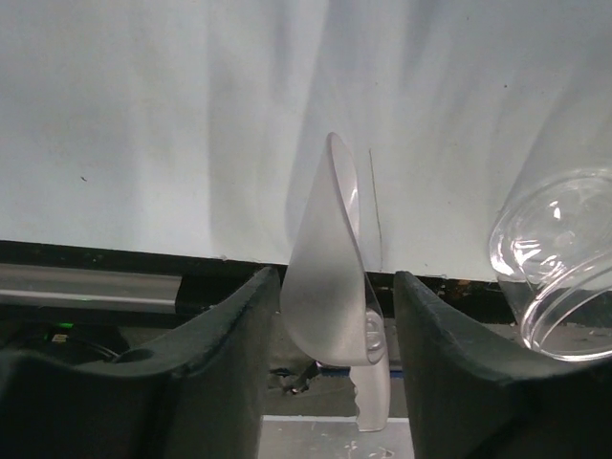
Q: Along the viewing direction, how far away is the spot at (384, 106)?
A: 16.7 centimeters.
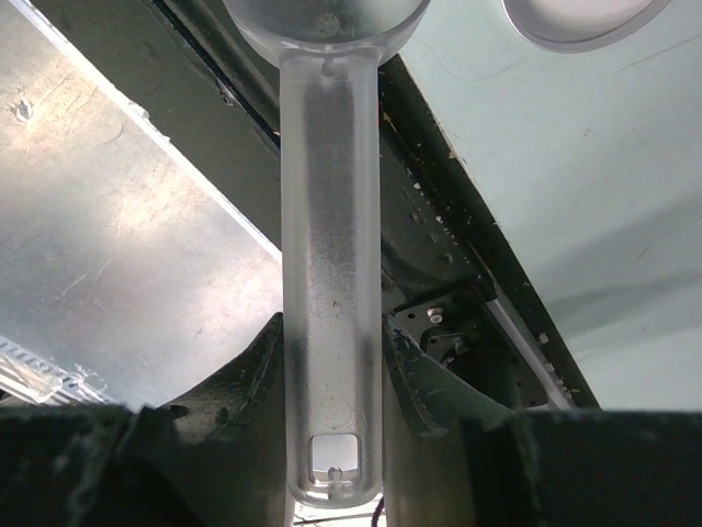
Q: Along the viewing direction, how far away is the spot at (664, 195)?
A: 31.4 centimeters.
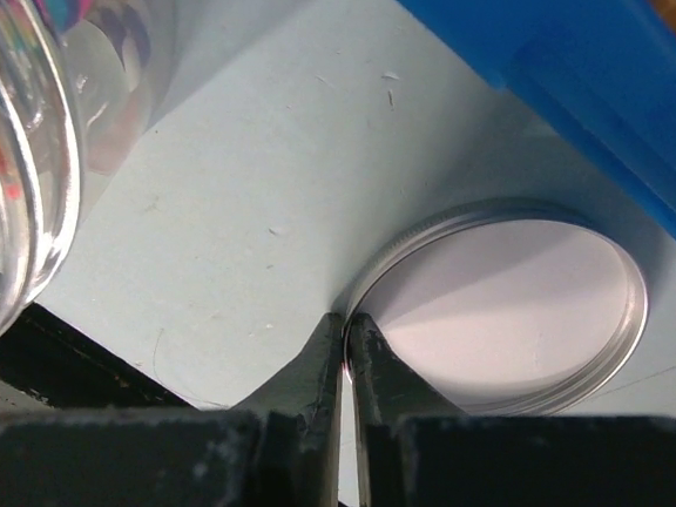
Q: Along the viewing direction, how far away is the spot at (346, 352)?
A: 13.9 centimeters.
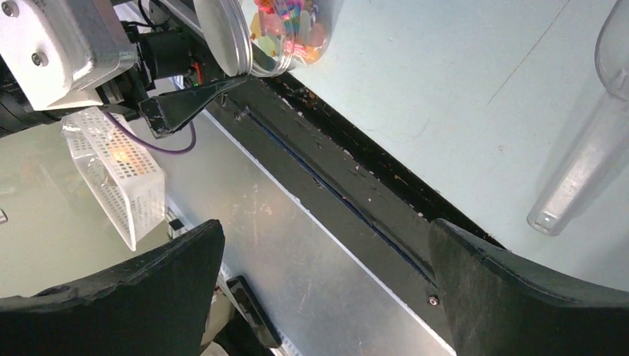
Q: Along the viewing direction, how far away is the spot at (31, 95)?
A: 15.4 centimeters.
